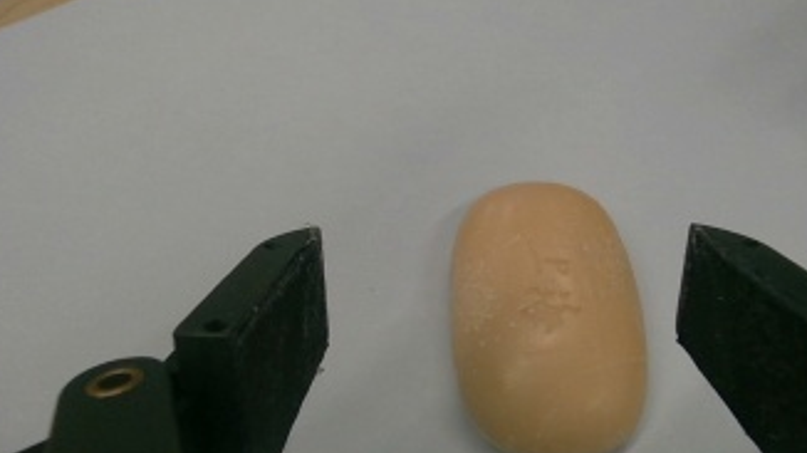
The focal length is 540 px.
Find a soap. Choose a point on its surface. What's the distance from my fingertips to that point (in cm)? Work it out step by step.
Where the fingertips would meet: pixel (494, 266), depth ≈ 11.4 cm
Soap: pixel (548, 332), depth ≈ 15.2 cm
Ahead = object depth − fingertip depth = 15.2 − 11.4 = 3.8 cm
Right of the fingertips ≈ 1.9 cm
Down from the fingertips ≈ 2.2 cm
Straight-line distance = √(ahead² + right² + down²) = √(3.8² + 1.9² + 2.2²) = 4.8 cm
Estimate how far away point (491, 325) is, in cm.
15.7
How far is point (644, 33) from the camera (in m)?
0.26
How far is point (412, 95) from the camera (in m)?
0.24
